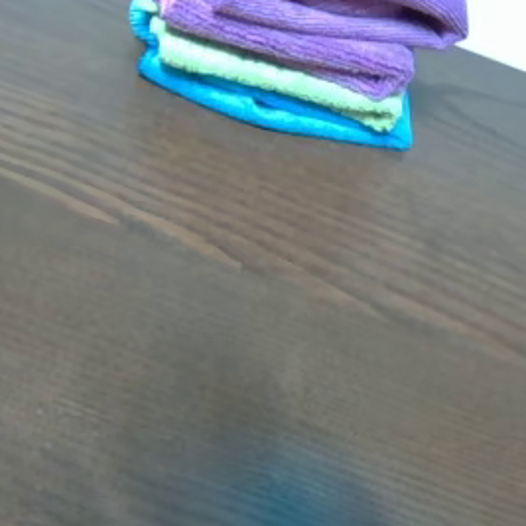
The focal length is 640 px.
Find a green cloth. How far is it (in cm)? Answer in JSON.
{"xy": [190, 54], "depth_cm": 35.7}
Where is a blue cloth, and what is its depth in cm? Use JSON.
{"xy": [264, 109], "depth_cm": 37.9}
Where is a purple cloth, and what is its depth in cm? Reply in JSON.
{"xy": [343, 36], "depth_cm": 35.2}
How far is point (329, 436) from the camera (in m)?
0.259
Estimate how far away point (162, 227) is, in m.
0.311
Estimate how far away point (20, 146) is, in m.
0.322
